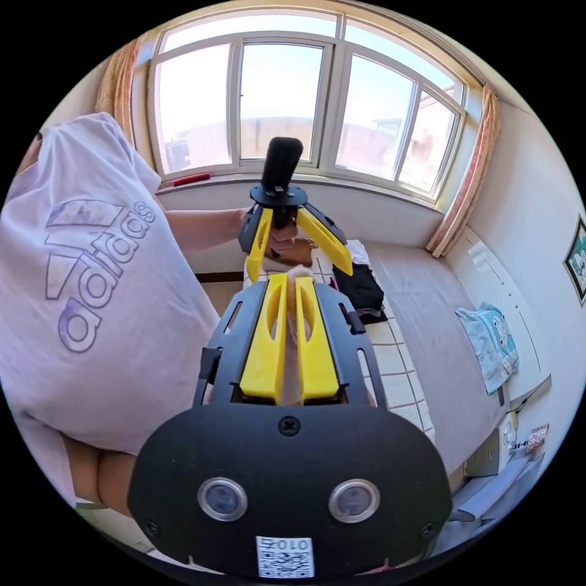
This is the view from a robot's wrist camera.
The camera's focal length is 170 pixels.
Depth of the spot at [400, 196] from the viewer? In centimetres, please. 123.1
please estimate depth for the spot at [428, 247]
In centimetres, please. 157.7
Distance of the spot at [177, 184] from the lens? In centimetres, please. 112.0
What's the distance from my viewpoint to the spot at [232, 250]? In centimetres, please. 160.3
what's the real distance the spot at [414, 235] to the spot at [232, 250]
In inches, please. 77.9
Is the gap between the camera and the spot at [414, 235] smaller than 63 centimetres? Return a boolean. False
